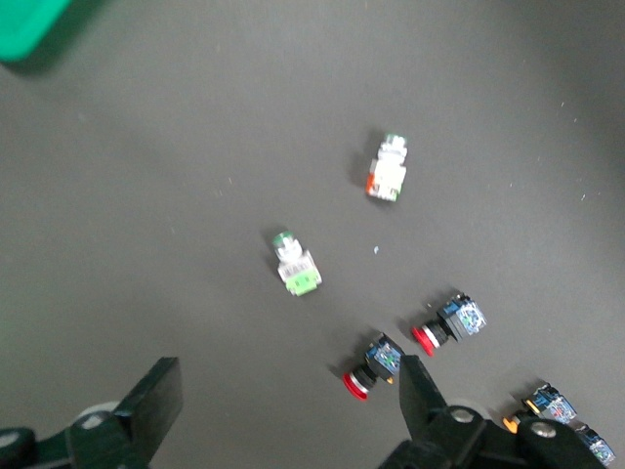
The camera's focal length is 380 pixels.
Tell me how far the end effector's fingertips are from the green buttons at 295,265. Looks like 24.2 centimetres.
